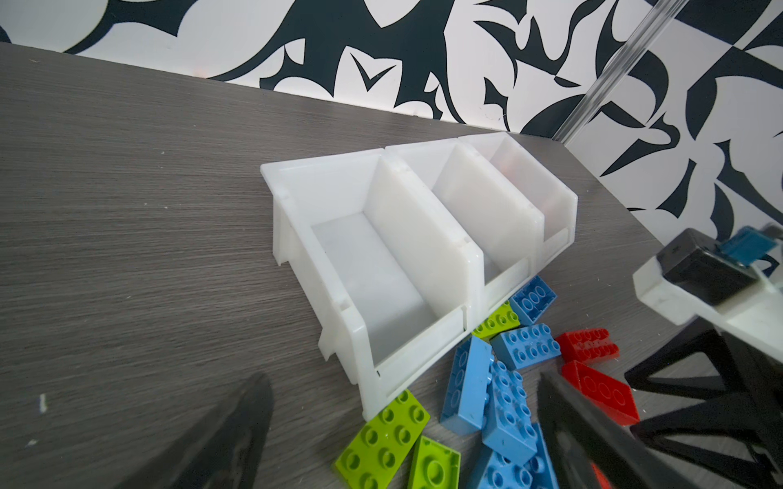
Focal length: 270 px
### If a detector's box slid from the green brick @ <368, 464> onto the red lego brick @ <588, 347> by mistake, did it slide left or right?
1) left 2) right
2

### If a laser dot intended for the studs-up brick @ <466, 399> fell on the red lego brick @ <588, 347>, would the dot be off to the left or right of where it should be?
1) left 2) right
2

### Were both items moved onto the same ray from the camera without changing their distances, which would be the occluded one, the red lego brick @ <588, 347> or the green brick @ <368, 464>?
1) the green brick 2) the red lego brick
2

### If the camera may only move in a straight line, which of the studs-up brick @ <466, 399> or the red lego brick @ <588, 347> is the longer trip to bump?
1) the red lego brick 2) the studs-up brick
1

